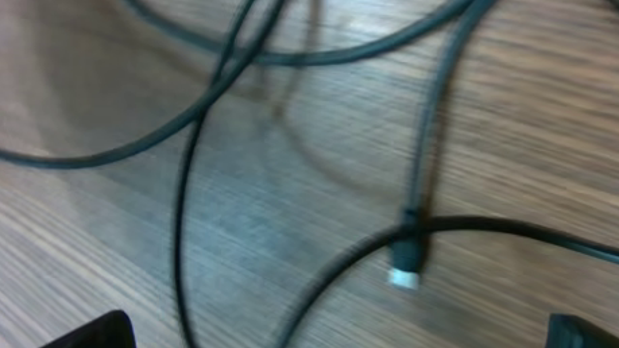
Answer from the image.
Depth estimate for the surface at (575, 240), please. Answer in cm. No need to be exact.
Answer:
About 12 cm.
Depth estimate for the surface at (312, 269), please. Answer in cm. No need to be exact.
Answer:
About 17 cm.
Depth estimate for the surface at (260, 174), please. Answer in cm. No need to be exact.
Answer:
About 17 cm.
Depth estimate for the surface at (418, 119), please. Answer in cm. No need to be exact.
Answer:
About 13 cm.
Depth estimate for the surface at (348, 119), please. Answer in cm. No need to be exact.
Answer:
About 14 cm.
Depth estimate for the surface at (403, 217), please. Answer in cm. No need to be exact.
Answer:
About 14 cm.
